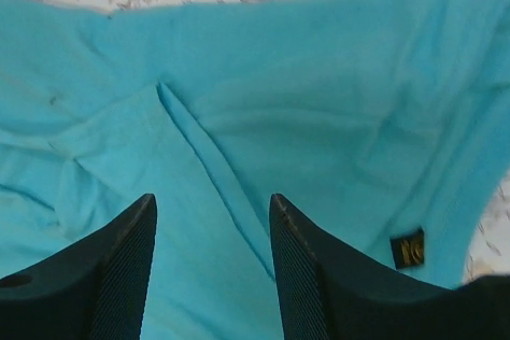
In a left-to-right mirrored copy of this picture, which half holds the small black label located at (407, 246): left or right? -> left
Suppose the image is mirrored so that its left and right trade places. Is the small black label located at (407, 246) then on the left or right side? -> left
